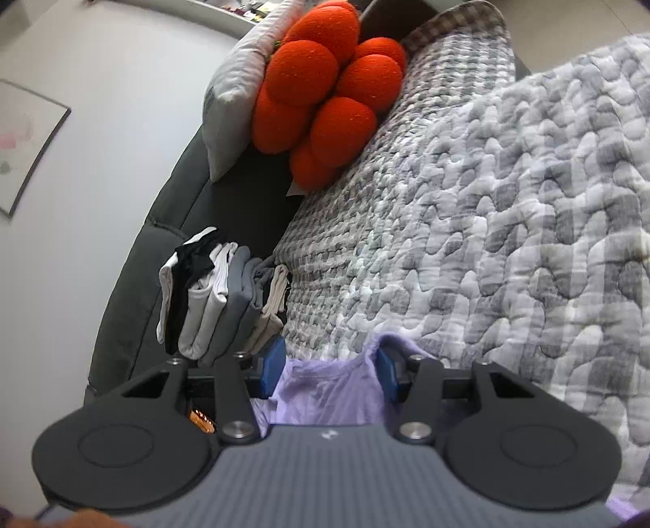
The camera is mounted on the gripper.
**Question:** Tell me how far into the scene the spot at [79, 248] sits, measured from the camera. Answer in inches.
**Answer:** 31.5

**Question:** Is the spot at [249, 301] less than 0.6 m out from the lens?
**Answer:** Yes

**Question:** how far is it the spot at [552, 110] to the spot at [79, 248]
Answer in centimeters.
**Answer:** 121.4

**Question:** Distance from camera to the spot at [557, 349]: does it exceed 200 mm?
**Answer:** No

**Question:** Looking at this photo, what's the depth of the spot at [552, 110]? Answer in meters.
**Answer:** 0.128

